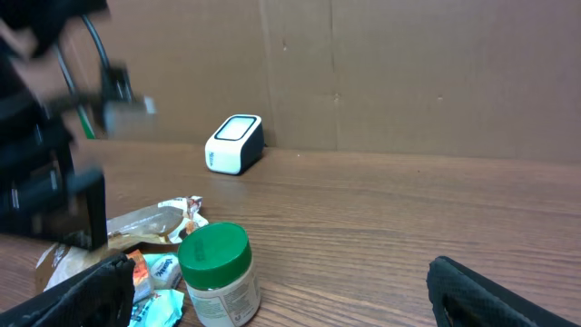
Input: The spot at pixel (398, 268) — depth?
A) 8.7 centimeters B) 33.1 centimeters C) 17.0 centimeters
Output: B
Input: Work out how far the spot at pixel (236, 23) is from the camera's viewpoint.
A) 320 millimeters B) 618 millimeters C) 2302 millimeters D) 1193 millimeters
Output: B
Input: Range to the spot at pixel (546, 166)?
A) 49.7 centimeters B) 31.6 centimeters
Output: A
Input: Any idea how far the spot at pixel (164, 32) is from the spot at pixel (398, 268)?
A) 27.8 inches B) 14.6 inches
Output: A
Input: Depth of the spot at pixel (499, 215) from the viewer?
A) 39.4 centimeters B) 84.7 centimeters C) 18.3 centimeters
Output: A
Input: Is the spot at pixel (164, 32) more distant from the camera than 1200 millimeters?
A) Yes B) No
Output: B
